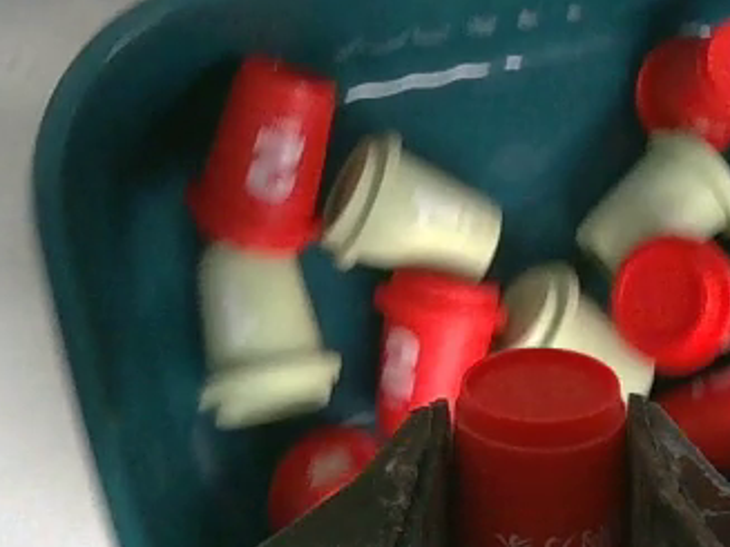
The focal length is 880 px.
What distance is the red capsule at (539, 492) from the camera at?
Approximately 0.121 m.
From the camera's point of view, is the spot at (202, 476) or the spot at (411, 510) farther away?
Farther: the spot at (202, 476)
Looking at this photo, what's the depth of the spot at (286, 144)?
Approximately 0.222 m.
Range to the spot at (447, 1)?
The spot at (447, 1) sits about 0.224 m away.
